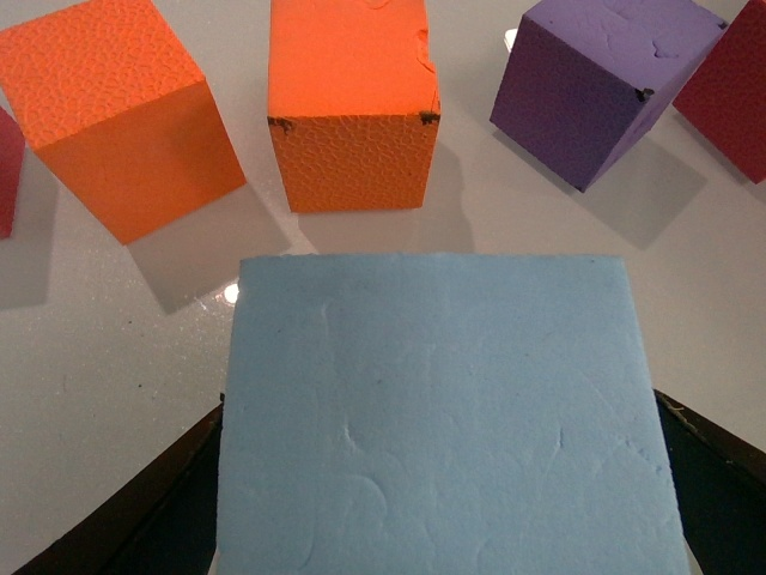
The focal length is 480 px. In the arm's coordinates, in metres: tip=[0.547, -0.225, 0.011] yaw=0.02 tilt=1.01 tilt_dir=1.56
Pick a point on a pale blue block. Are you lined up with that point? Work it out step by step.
Pale blue block: pixel (443, 419)
Where the gripper would land if lowered vertically: (424, 394)
Error right in the picture: about -0.002 m
Error up in the picture: about -0.014 m
Picture right, in the arm's axes = (cos(yaw), sin(yaw)) = (cos(0.02), sin(0.02)) = (1.000, 0.020)
Picture up, in the arm's axes = (-sin(yaw), cos(yaw)) = (-0.020, 1.000)
Move = error right * picture right + error up * picture up = -0.002 * (1.000, 0.020) + (-0.014) * (-0.020, 1.000) = (-0.002, -0.014) m
New position = tip + move = (0.547, -0.225) + (-0.002, -0.014) = (0.545, -0.239) m
Distance to move = sqrt((-0.002)^2 + (-0.014)^2) = 0.014 m
Lined up (within 0.02 m)? 0.014 < 0.02, so yes
